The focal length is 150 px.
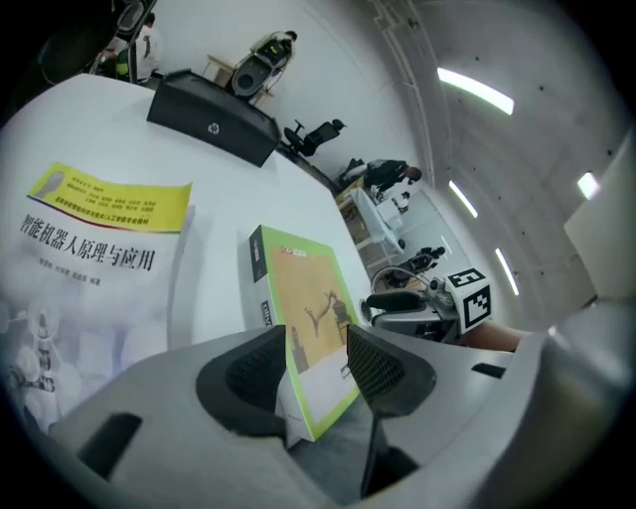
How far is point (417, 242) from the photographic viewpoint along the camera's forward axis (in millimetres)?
4191

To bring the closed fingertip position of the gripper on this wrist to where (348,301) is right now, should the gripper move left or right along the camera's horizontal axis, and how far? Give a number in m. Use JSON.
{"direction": "right", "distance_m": 0.045}

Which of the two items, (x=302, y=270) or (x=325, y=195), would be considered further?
(x=325, y=195)

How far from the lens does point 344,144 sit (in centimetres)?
297.6

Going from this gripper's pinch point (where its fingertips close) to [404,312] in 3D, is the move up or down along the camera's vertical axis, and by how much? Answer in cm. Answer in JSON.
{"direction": "down", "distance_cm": 3.4}

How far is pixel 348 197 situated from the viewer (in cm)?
207.1

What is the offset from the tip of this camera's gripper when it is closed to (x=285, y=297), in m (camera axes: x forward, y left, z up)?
(0.046, 0.042, 0.005)

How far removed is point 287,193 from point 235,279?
0.819ft

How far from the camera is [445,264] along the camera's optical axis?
3.514m

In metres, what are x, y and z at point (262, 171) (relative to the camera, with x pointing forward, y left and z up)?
(0.298, 0.120, 0.180)

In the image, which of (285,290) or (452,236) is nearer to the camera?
(285,290)

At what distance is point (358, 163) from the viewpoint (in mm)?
3179

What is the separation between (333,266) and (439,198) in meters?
5.799

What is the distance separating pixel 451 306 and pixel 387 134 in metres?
4.246

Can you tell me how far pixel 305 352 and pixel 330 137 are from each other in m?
2.800

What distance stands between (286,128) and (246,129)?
258.1 cm

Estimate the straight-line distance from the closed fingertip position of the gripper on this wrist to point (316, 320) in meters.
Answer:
0.070

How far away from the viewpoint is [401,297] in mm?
249

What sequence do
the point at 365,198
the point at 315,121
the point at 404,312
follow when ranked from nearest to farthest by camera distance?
1. the point at 404,312
2. the point at 365,198
3. the point at 315,121

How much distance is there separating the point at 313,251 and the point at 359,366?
0.176 metres

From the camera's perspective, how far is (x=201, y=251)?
0.444 ft

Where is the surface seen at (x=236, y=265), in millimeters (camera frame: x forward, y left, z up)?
(160, 94, -15)

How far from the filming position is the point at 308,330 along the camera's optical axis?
157mm

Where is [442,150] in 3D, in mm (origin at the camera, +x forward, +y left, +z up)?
(3092, -3651, 2978)

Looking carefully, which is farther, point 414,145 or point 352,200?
point 414,145

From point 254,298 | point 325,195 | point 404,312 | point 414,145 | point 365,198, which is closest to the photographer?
point 254,298

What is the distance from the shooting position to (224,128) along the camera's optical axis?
19.0cm
